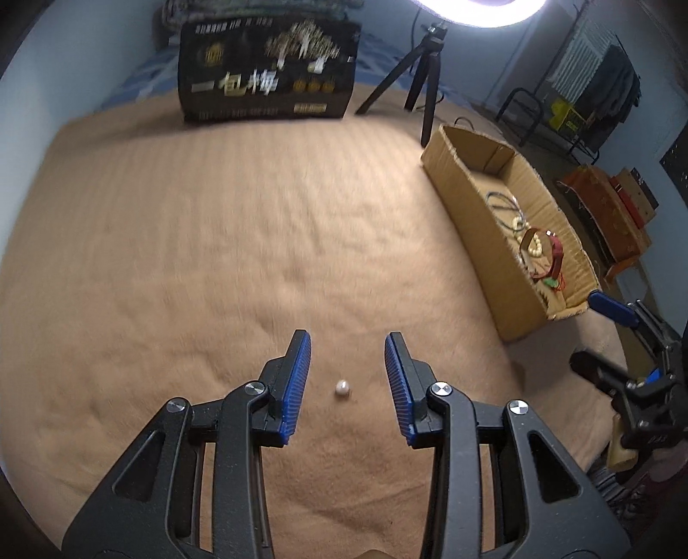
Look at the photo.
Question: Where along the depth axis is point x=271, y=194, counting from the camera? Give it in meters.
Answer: 0.243

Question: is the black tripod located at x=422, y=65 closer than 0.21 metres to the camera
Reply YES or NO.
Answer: NO

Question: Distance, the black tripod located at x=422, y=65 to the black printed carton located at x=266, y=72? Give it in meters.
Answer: 0.242

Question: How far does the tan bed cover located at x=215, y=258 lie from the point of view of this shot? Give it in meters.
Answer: 0.197

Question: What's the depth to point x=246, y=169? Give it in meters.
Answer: 0.253

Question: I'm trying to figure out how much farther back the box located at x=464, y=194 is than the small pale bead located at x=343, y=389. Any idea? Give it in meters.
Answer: 0.074

